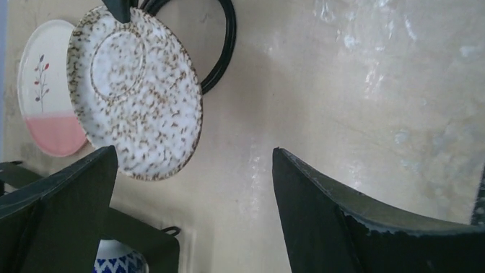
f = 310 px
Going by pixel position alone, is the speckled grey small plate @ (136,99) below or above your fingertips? above
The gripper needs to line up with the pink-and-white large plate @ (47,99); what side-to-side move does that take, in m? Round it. left 0.25 m
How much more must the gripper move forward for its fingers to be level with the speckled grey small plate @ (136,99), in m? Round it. ~0.09 m
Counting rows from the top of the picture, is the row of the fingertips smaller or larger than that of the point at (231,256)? smaller
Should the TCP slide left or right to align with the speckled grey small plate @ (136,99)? left
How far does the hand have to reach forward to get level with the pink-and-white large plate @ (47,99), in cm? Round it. ~25 cm
